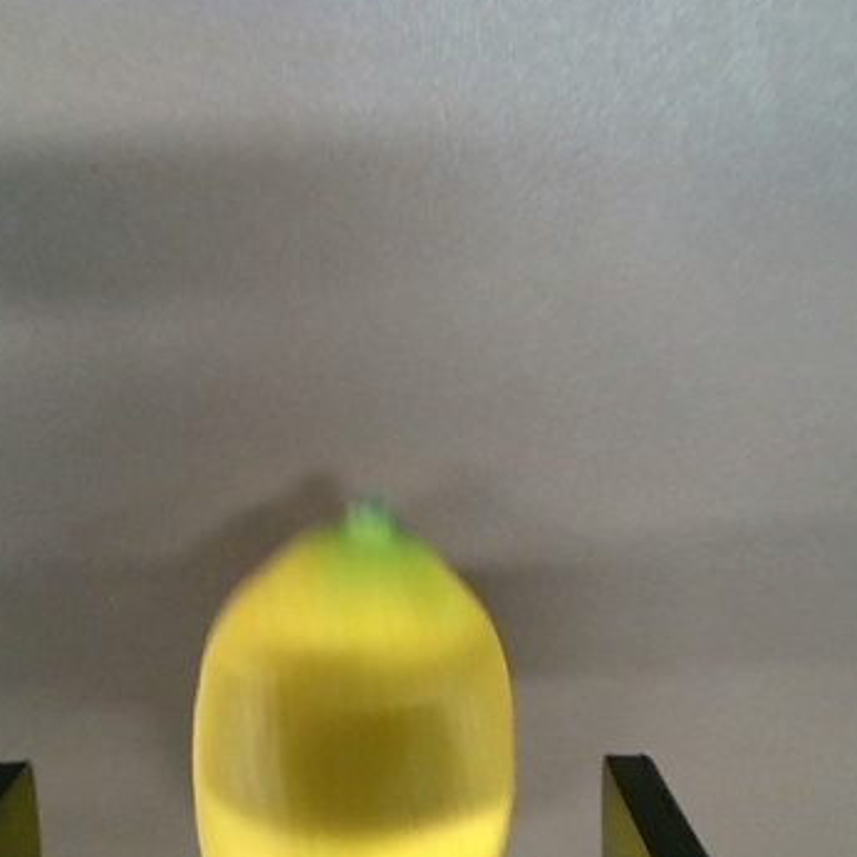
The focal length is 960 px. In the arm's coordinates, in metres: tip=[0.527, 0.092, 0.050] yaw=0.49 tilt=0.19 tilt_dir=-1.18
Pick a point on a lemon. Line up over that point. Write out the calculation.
Lemon: pixel (352, 734)
Going straight down, the gripper lands at: (321, 771)
Error right in the image ≈ 0.006 m
Error up in the image ≈ 0.013 m
Image right, in the arm's axes = (cos(yaw), sin(yaw)) = (cos(0.49), sin(0.49)) = (0.882, 0.471)
Image up, in the arm's axes = (-sin(yaw), cos(yaw)) = (-0.471, 0.882)
Move = error right × image right + error up × image up = 0.006 × (0.882, 0.471) + 0.013 × (-0.471, 0.882) = (-0.001, 0.014) m
New position = tip + move = (0.527, 0.092) + (-0.001, 0.014) = (0.526, 0.106) m
Length of the move = √((-0.001)² + 0.014²) = 0.014 m
Lined up before moving (within 0.02 m)? 0.014 < 0.02, so yes
